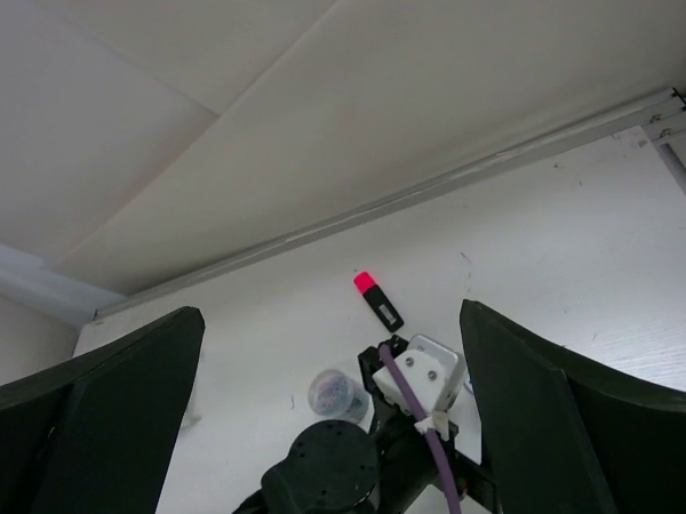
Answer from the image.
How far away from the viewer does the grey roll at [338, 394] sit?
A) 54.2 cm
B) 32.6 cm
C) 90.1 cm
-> A)
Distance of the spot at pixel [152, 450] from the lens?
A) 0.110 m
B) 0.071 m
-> A)
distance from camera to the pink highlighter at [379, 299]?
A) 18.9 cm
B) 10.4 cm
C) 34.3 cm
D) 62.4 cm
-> D)
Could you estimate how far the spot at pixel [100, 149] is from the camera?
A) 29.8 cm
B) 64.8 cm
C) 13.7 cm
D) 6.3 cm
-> B)
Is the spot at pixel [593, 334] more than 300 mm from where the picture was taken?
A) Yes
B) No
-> A)
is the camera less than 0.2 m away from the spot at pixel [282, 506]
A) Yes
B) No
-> B)
